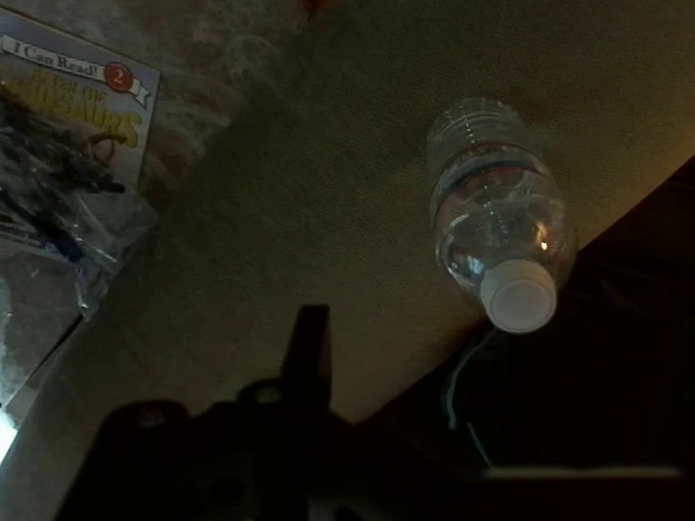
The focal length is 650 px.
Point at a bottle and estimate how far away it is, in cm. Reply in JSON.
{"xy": [500, 217], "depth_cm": 28.6}
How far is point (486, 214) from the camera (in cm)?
28.9
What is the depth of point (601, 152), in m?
0.450
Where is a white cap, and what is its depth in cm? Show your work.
Position in the image: (515, 290)
Opposite edges: (484, 307), (555, 284)
Span in the image = sqrt((555 - 484)^2 + (307 - 284)^2) = 75 px
Actual span: about 2.9 cm
Depth = focal length * actual span / span in the image = 650 * 2.9 / 75 = 25.1 cm
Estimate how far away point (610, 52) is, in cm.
40.3
